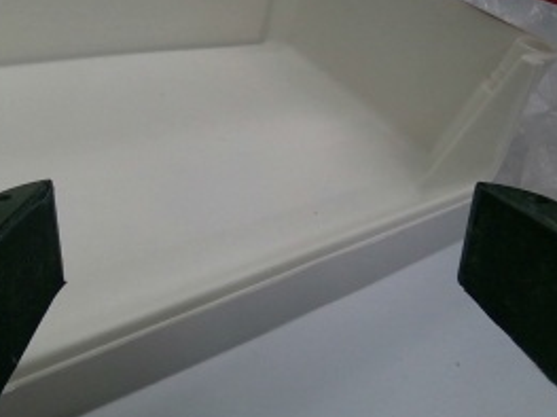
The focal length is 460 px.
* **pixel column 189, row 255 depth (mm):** 182
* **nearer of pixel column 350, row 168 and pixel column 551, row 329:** pixel column 551, row 329
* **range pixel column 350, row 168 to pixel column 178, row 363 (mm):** 144
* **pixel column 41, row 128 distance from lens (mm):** 210
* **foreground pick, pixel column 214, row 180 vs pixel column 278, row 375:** pixel column 278, row 375
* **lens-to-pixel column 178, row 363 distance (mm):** 148
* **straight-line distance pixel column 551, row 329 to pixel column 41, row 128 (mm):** 213
